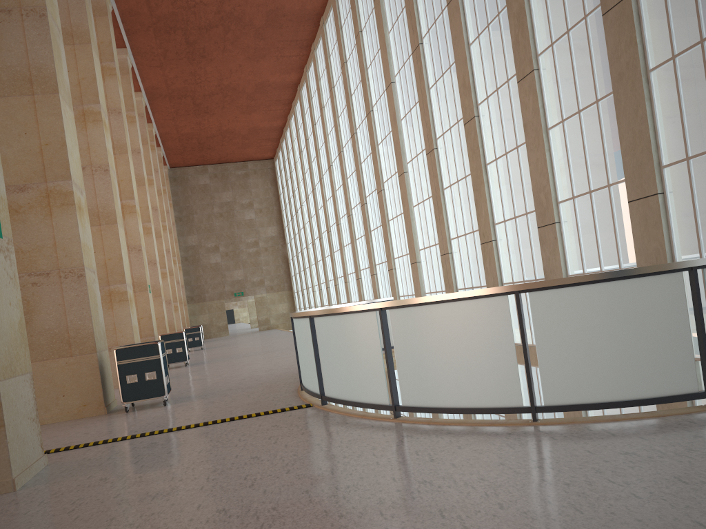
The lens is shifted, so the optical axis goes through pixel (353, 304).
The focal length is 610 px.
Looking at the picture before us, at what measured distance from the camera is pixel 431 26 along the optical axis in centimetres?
1929

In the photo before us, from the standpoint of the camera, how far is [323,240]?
42713 millimetres

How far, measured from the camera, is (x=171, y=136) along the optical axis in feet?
166

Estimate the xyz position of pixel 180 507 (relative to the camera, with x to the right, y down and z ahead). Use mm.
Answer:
(-1770, 2089, 6277)

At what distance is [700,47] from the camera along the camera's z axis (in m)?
9.49

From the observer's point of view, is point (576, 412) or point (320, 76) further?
point (320, 76)

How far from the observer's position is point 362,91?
90.1 ft

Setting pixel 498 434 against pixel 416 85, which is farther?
pixel 416 85

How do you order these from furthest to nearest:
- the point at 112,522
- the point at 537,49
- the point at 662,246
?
the point at 537,49, the point at 662,246, the point at 112,522

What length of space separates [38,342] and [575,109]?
13.0m

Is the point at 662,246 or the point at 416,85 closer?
the point at 662,246

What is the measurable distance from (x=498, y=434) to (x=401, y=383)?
6.29ft

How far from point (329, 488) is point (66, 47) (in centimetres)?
2024

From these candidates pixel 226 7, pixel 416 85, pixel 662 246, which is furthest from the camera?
pixel 226 7

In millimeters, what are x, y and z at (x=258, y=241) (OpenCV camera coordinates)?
(-9680, -6443, 62299)

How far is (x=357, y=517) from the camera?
5.26 meters

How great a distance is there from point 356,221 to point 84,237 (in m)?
19.1

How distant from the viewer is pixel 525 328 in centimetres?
769

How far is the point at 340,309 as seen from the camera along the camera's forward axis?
9.86 metres

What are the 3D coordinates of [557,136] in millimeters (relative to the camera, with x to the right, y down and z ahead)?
(4536, -3740, 13536)

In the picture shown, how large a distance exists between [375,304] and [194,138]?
1850 inches

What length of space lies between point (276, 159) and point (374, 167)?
3583 cm

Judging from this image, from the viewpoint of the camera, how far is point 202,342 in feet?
130
